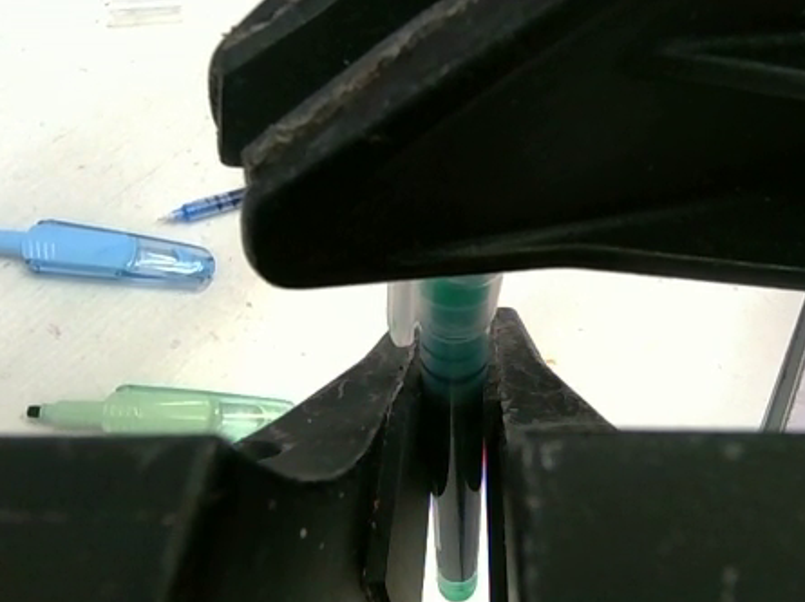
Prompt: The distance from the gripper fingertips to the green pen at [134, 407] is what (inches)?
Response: 9.3 in.

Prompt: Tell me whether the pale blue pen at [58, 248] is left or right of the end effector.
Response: Left.

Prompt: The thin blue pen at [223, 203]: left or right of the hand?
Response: Left.

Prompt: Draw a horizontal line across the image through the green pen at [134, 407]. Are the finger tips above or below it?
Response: Above.

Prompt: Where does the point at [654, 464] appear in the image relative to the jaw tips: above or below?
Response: Below.

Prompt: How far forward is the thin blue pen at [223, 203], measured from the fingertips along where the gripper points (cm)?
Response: 18.1 cm.

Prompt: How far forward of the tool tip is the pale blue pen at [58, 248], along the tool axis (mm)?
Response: 129 mm.

